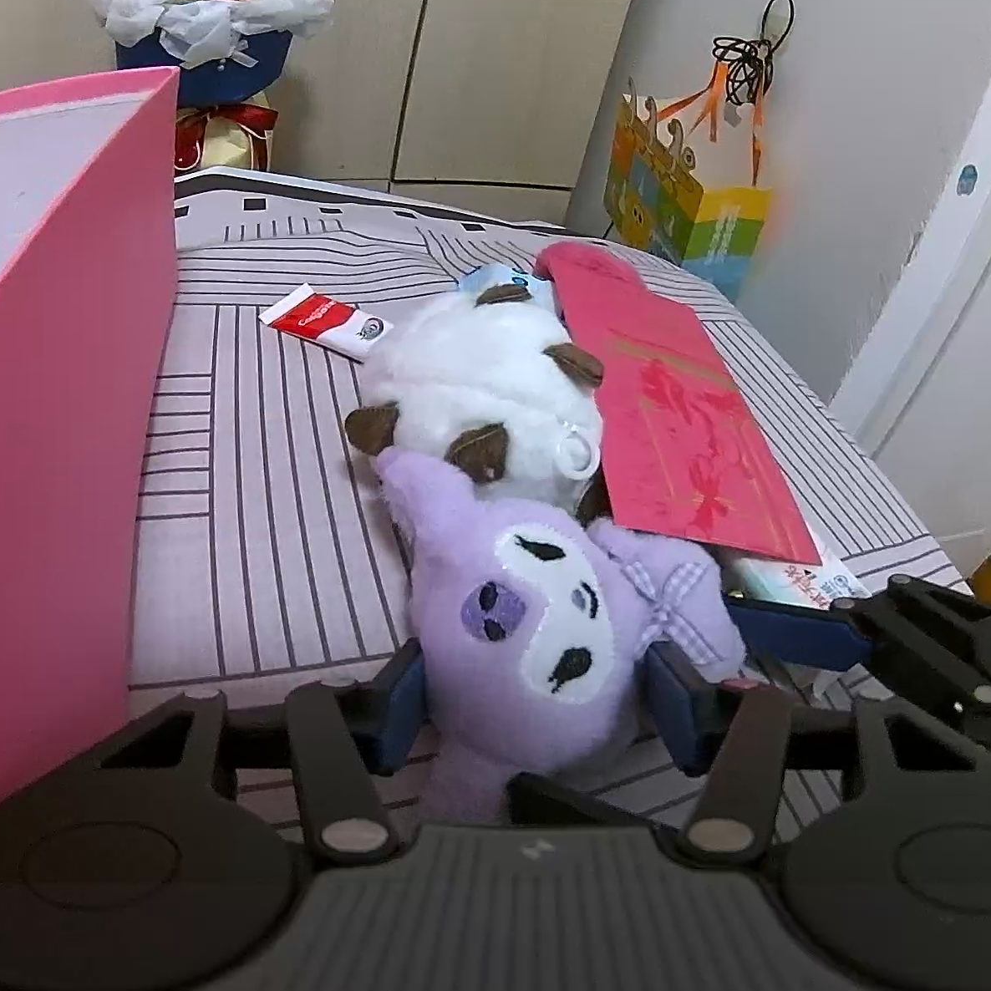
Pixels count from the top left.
Q1. With the gripper opened to 20cm, will the white panda plush at pixel (483,384) fit between the fingers?
A1. yes

